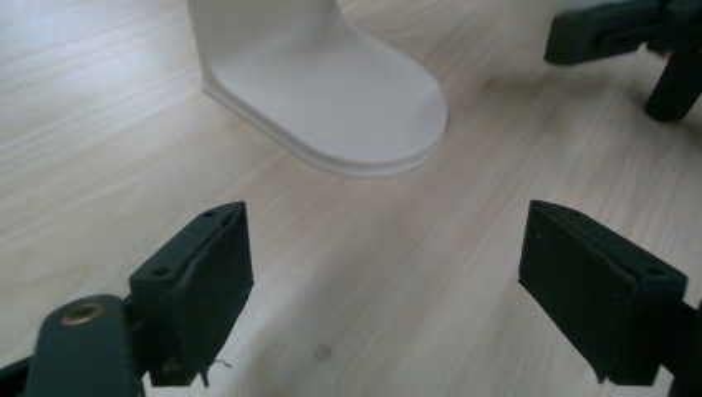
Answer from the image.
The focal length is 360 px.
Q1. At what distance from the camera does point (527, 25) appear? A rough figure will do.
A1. approximately 173 mm

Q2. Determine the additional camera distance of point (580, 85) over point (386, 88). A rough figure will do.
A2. approximately 50 mm

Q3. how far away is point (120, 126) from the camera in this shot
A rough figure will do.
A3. approximately 177 mm

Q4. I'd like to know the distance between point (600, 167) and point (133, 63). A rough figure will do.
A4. approximately 277 mm

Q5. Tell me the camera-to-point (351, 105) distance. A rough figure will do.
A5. approximately 195 mm

